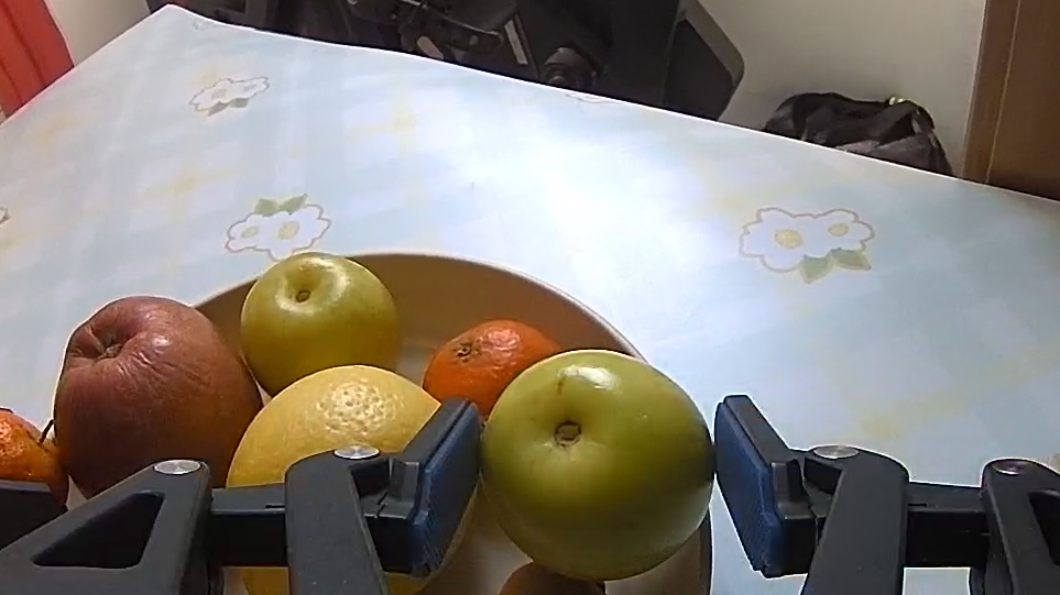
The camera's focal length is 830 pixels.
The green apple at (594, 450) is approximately 3.8 centimeters in width.
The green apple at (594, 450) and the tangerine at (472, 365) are 8.2 centimeters apart.
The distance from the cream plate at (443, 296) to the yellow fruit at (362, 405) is 7.5 centimeters.
